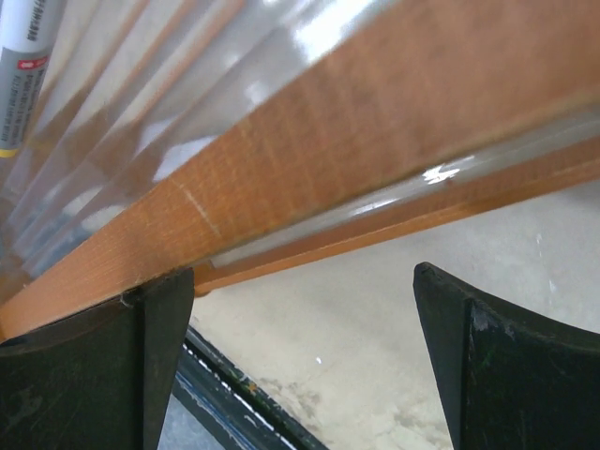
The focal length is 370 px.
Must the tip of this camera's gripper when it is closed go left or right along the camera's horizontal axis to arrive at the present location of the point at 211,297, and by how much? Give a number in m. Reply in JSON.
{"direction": "left", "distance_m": 0.095}

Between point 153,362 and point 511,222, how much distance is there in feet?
0.583

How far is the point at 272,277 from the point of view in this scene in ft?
1.020

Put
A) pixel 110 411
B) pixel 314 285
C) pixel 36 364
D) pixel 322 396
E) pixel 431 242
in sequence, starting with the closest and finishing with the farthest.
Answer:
pixel 36 364 → pixel 110 411 → pixel 431 242 → pixel 314 285 → pixel 322 396

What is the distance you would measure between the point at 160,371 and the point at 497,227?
0.570ft

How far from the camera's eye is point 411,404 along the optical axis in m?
0.273

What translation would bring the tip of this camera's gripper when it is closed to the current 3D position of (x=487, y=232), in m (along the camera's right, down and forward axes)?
(0.099, -0.014, 0.049)

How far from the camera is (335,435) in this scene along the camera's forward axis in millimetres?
340

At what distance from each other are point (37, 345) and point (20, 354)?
1.1 cm

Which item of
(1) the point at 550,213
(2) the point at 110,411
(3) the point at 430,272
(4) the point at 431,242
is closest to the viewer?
(2) the point at 110,411

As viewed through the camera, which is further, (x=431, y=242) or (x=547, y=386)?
(x=431, y=242)

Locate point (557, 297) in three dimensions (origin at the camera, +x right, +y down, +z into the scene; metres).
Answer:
(0.131, 0.035, 0.189)

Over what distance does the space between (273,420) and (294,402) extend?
0.175 ft

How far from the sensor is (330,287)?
0.910 ft

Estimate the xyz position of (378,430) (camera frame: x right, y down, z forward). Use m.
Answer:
(0.060, 0.167, 0.303)

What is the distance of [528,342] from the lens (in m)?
0.074

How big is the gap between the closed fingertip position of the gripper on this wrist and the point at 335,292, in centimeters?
13.2

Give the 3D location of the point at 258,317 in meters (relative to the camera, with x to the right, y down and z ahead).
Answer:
(-0.044, 0.081, 0.342)

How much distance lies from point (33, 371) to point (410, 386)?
255 millimetres

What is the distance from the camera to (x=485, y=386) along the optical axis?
0.091m

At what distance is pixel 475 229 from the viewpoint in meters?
0.202

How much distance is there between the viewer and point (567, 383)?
62 mm

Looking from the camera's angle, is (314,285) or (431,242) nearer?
(431,242)

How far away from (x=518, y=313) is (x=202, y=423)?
0.487 meters

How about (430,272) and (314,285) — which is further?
(314,285)

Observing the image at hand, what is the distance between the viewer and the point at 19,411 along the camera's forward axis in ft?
0.200

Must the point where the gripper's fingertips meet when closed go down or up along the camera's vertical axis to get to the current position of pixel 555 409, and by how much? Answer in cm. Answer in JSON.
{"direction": "down", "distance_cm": 1.7}
